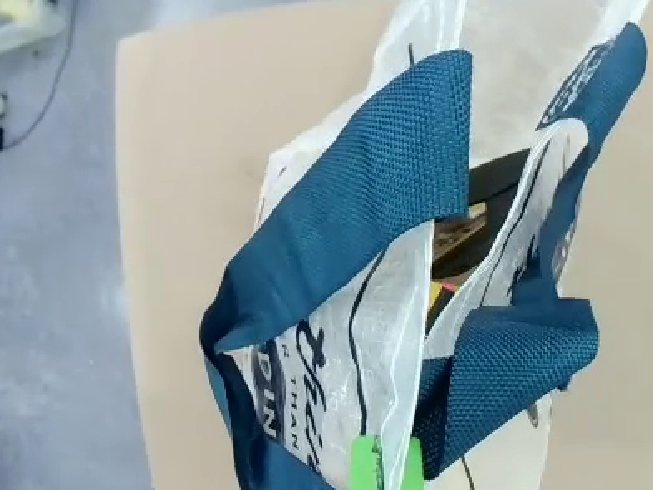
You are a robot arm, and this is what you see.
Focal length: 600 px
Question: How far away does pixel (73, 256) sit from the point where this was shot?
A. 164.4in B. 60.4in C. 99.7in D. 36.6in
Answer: B. 60.4in

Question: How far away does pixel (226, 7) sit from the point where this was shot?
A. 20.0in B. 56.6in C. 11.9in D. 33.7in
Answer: B. 56.6in

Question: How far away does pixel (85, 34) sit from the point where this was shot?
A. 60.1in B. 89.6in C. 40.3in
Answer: A. 60.1in

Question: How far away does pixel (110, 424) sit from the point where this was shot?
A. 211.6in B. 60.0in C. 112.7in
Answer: B. 60.0in

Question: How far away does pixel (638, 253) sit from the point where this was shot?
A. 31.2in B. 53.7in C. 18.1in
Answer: C. 18.1in

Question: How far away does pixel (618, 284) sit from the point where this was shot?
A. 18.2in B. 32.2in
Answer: A. 18.2in

